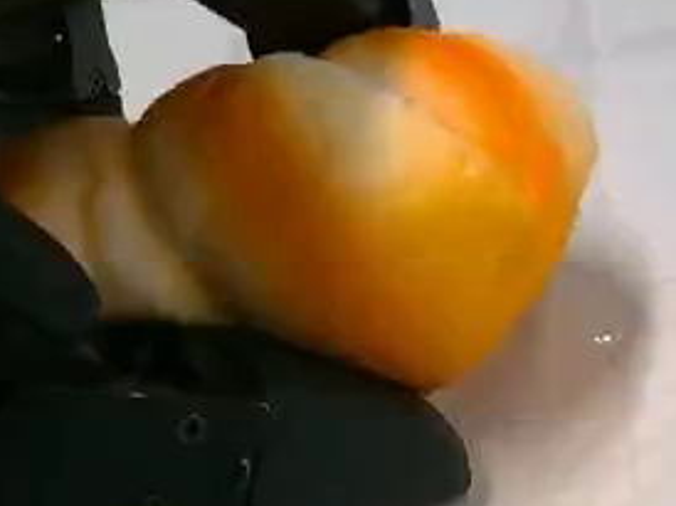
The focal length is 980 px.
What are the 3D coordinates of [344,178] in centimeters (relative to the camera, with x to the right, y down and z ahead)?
(0.1, -0.8, 10.9)

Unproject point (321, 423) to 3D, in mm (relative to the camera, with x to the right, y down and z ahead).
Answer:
(-2, 18, 106)

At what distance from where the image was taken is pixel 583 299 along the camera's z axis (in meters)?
0.152

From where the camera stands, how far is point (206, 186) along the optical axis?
4.32 inches

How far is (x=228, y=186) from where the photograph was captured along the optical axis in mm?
110

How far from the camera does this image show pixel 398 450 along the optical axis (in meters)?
0.114

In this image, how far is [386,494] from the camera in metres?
0.114

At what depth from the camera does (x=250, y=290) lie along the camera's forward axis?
111mm

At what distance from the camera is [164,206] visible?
0.362ft

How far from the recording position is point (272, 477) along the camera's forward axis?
102 millimetres

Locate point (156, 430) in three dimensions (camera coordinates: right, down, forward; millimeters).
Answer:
(-17, 17, 94)

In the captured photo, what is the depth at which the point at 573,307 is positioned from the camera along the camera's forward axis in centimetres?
15.2
